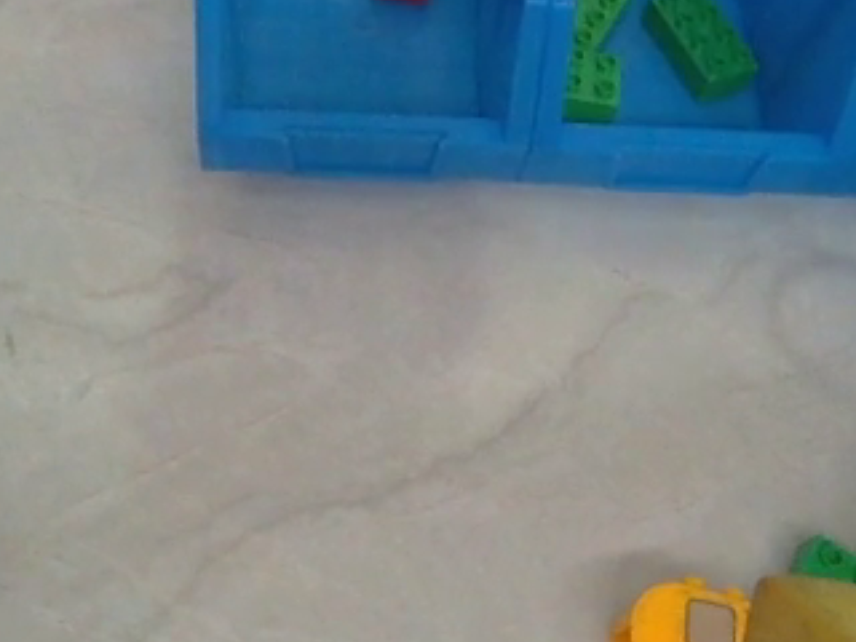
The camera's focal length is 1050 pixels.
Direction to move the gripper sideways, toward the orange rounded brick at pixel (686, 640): right.
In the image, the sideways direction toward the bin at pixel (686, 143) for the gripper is right.
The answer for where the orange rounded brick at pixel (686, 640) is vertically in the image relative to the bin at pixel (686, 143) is down.
